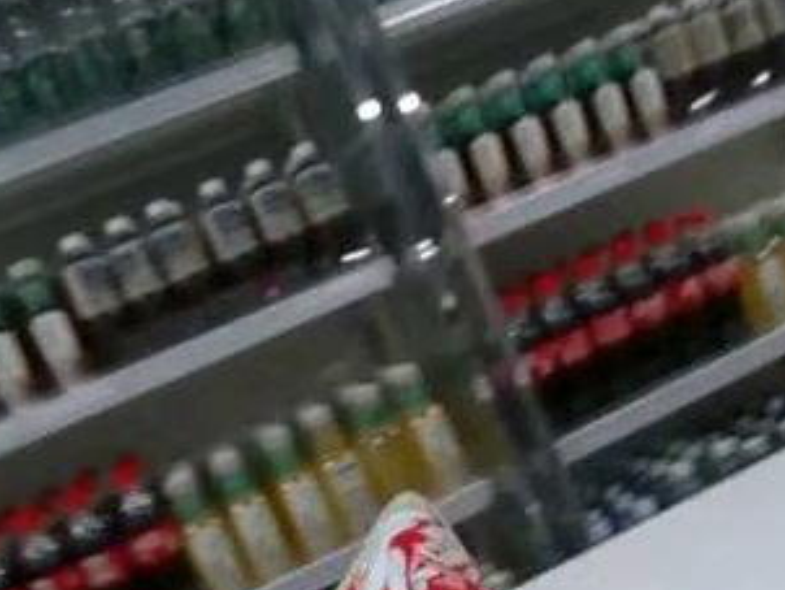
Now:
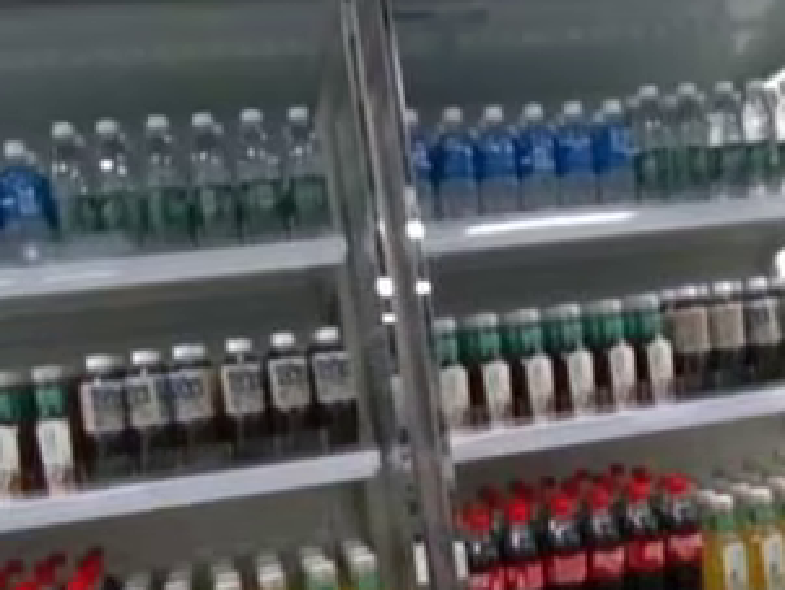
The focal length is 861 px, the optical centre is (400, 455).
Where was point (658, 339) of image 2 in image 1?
[641, 70]
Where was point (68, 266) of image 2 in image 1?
[8, 151]
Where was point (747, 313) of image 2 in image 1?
[723, 20]
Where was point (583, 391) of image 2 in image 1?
[578, 143]
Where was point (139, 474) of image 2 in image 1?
[152, 344]
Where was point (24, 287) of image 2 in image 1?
out of view
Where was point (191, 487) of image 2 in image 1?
[208, 341]
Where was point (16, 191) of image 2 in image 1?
out of view
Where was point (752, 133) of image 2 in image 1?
out of view
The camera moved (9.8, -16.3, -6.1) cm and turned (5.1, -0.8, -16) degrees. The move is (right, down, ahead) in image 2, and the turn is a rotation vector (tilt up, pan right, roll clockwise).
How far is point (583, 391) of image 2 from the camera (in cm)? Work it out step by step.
In image 1: (578, 143)
Lens distortion: small
With the camera's turn undone = (578, 143) rotated by (-5.1, 0.8, 16) degrees = (653, 286)
Parallax in y = 286 - 391 = -105 px
Pixels from centre = 286 - 455 = -169 px
Depth = (focal length × move down - pixels from centre × move ahead) / parallax = (861 × (-16.3) - (-169) × (-6.1)) / (-105) = (-14034.3 - 1030.9) / (-105) = -15065.2 / (-105) = 143.5 cm
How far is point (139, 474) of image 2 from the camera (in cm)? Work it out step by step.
In image 1: (152, 344)
Lens distortion: small
With the camera's turn undone = (152, 344) rotated by (-5.1, 0.8, 16) degrees = (196, 359)
Parallax in y = 359 - 474 = -115 px
Pixels from centre = 359 - 455 = -96 px
Depth = (focal length × move down - pixels from centre × move ahead) / parallax = (861 × (-16.3) - (-96) × (-6.1)) / (-115) = (-14034.3 - 585.6) / (-115) = -14619.9 / (-115) = 127.1 cm
